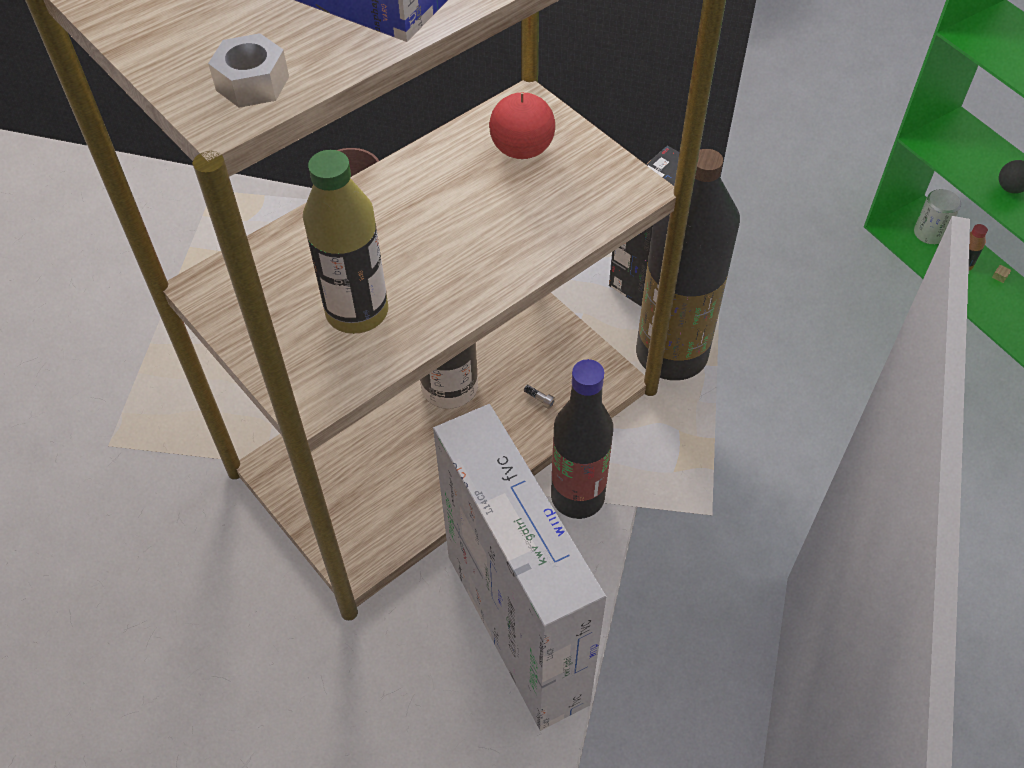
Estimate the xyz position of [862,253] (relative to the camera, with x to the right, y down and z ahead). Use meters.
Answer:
(0.800, -0.298, 2.509)

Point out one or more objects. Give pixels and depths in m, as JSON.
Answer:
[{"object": "box", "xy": [519, 566], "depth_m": 0.886}, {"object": "bolt", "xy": [540, 396], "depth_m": 1.255}]

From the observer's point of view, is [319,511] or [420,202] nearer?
[319,511]

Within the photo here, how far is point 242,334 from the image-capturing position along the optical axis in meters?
0.94

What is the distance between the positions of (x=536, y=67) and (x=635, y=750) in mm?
1217

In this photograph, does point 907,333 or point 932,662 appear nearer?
point 932,662

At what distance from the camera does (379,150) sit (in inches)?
72.53

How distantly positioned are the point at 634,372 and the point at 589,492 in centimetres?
19.6

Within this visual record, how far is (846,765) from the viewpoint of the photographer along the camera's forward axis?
1.21 meters

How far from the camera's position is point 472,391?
1253 mm

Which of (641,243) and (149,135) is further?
(149,135)

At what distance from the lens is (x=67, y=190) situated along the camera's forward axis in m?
1.50

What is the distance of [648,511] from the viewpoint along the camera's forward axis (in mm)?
2128

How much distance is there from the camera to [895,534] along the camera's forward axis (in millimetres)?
1205

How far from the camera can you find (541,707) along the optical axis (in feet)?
3.31

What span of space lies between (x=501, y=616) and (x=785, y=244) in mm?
1726

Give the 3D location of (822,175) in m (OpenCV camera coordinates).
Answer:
(0.750, -0.504, 2.656)

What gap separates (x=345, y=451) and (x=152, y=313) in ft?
1.11
